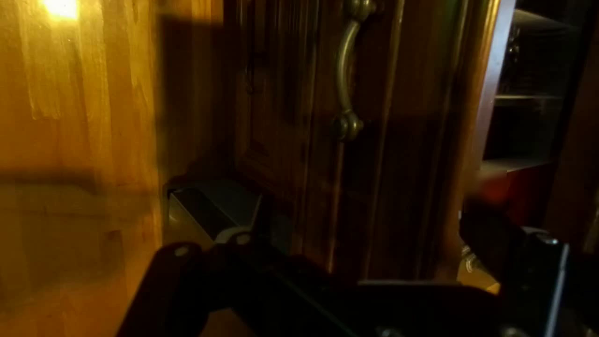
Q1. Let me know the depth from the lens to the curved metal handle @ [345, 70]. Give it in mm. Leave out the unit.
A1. 529

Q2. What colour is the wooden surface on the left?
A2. Golden orange-brown

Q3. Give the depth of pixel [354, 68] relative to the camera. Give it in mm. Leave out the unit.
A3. 520

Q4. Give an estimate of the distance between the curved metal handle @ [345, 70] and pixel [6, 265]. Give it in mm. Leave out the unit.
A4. 885

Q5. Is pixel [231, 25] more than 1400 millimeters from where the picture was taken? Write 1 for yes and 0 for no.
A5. 0

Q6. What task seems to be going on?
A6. Opening or closing a cabinet door

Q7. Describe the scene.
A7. A dimly lit wooden cabinet door with a curved metal handle stands ajar, with dark shelves visible to the right. A warm, glossy wooden surface with a bright reflection is on the left. Dark gripper parts show along the bottom.

